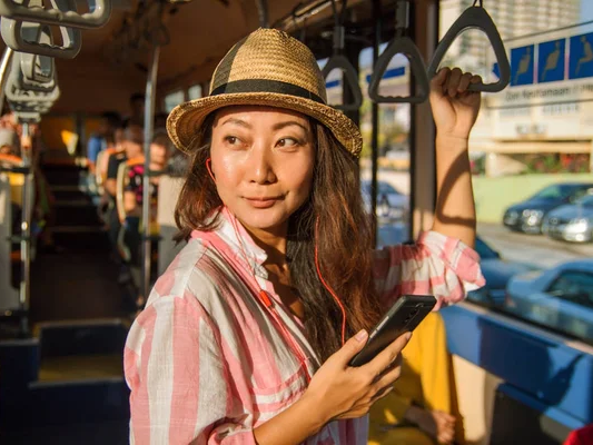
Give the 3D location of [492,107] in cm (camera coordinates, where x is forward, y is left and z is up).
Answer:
(332, -95, 56)

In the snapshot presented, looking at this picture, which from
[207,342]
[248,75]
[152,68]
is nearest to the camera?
[207,342]

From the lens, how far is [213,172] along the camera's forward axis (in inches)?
55.5

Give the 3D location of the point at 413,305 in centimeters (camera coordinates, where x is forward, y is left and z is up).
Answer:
(117, -20, -14)

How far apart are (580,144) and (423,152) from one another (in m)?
1.02

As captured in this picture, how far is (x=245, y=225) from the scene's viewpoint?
1354 millimetres

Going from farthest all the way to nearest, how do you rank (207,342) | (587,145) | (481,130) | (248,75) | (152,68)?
(152,68) > (481,130) > (587,145) > (248,75) > (207,342)

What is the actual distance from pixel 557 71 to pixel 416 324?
6.77 ft

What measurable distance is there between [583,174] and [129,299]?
178 inches

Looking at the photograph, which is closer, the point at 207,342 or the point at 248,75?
the point at 207,342

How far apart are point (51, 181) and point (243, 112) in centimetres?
1091

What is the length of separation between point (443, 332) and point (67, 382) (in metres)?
2.38

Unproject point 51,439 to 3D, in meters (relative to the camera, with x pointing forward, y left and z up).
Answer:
(3.97, 1.43, -1.27)

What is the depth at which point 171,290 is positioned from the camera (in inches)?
44.1

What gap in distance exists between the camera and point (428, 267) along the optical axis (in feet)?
5.20

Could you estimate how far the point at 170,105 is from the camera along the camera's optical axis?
1092cm

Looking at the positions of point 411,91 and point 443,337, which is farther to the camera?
point 411,91

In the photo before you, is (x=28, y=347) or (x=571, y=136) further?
(x=28, y=347)

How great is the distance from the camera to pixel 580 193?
117 inches

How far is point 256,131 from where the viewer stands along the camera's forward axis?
1271 millimetres

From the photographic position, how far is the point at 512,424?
10.1 ft

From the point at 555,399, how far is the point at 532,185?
99 centimetres

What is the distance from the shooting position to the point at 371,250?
153 cm
